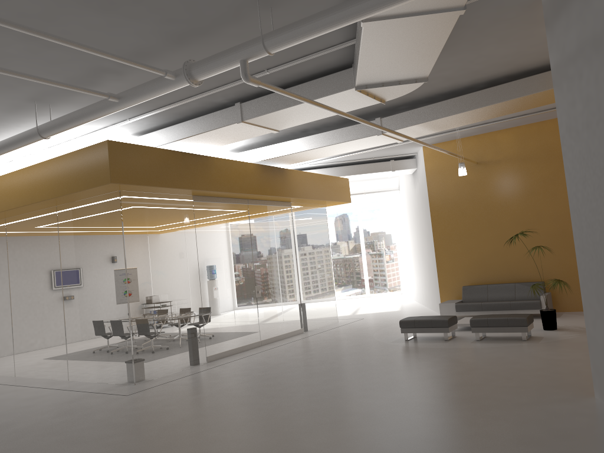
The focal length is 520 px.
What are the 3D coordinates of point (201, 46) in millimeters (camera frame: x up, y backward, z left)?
(2197, -6397, 1230)

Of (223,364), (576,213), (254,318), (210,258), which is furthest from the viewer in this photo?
(254,318)

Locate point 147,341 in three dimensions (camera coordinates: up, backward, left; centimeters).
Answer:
(-199, -904, 267)

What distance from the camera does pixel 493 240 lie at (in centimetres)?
1298

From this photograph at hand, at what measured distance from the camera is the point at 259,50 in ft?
17.8

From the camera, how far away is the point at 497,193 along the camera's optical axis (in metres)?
12.9

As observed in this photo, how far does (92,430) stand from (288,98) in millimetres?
5234

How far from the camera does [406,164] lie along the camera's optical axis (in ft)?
49.7

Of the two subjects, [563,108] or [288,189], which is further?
[288,189]

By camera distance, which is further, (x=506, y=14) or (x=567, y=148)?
(x=506, y=14)

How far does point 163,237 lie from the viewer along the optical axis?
961 cm

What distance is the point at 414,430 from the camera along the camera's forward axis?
5.18 meters

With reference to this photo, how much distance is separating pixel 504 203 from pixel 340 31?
8094 millimetres

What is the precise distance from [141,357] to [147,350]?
6.3 inches

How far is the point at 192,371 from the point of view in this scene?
943 centimetres

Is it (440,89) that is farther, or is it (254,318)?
(254,318)

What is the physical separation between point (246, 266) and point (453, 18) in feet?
24.1

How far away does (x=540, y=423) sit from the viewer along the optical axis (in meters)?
5.04

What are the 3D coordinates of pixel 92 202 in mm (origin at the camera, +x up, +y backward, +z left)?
(436, -9320, 3726)

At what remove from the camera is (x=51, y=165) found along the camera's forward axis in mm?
9103

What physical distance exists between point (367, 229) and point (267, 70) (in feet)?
49.7

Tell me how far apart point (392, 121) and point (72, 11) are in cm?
602

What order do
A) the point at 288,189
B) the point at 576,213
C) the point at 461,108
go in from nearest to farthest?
1. the point at 576,213
2. the point at 461,108
3. the point at 288,189
